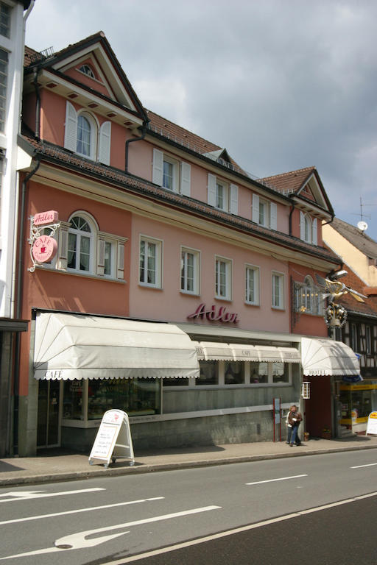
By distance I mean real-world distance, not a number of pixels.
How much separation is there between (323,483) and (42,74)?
40.8 ft

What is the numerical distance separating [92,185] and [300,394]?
564 inches

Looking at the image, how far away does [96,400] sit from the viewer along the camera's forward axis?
54.6 ft

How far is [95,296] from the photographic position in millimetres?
16797

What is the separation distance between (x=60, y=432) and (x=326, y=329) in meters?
16.4

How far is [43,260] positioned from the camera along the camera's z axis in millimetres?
14422

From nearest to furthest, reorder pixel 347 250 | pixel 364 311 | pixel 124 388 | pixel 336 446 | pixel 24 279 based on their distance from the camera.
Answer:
pixel 24 279, pixel 124 388, pixel 336 446, pixel 364 311, pixel 347 250

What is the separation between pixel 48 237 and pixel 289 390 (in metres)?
14.9

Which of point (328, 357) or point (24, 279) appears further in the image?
point (328, 357)

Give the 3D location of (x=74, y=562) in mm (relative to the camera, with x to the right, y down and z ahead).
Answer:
(-1185, 2920, 6184)

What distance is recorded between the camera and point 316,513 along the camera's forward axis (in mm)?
9000

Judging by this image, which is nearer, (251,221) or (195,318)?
(195,318)

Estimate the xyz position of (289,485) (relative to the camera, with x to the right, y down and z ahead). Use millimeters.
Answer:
(2049, 4120, 12008)

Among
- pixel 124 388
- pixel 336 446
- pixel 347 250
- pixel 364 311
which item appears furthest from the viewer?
pixel 347 250

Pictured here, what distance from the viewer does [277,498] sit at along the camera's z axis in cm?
1037

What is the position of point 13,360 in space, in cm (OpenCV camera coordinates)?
(-427, 192, 1449)

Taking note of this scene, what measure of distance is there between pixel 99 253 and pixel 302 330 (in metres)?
13.1

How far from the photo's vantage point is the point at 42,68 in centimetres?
1593

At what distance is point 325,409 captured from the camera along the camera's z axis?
1124 inches

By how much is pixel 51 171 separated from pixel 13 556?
35.7ft

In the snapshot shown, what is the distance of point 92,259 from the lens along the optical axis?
666 inches

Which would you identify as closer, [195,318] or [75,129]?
[75,129]

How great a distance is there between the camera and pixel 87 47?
1758 cm
